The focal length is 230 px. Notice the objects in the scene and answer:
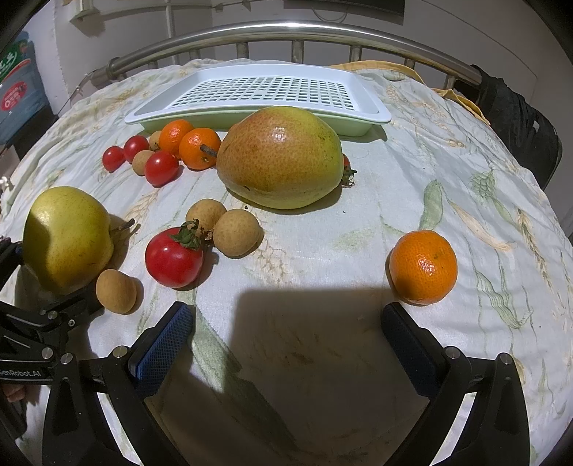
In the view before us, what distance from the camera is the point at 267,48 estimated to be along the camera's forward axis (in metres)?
0.420

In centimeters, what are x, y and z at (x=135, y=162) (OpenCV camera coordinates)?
(-14.2, -6.7, 17.0)

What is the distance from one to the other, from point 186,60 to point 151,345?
2.205 ft

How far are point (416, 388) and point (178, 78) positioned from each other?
61.4 centimetres

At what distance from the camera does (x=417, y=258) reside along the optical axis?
0.317 ft

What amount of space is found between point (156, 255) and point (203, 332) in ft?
0.150

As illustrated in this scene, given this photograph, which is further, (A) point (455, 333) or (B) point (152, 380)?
(A) point (455, 333)

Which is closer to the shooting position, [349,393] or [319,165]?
[349,393]

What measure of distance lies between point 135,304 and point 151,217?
0.213 ft

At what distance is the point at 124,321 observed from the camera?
9.6 centimetres

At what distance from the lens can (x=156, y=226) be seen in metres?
0.137

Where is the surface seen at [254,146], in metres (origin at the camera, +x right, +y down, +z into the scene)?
(-0.017, -0.045, 0.110)

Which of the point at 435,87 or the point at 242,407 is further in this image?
the point at 435,87

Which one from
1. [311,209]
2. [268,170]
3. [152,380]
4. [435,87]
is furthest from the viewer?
[435,87]

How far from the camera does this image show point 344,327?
101 millimetres

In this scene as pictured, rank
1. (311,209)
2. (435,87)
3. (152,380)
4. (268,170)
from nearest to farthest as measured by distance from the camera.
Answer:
(152,380)
(268,170)
(311,209)
(435,87)

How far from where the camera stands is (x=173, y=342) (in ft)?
0.264

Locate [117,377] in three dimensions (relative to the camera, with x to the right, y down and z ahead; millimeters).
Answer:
(-55, 46, 46)

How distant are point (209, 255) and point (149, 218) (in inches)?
2.40

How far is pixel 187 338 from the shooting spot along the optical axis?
0.315 ft

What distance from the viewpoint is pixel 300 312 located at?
0.106 metres

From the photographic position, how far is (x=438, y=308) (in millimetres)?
104

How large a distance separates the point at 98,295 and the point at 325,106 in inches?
9.16
